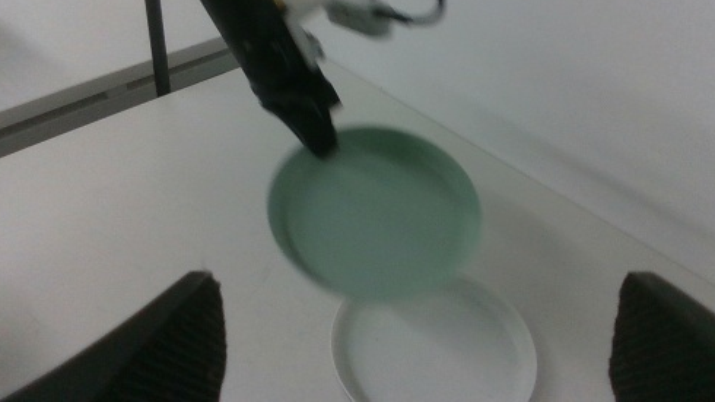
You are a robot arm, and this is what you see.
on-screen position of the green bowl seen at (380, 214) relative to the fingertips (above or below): above
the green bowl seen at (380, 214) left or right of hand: left
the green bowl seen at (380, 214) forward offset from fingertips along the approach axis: 0.411 meters
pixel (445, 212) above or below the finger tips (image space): above
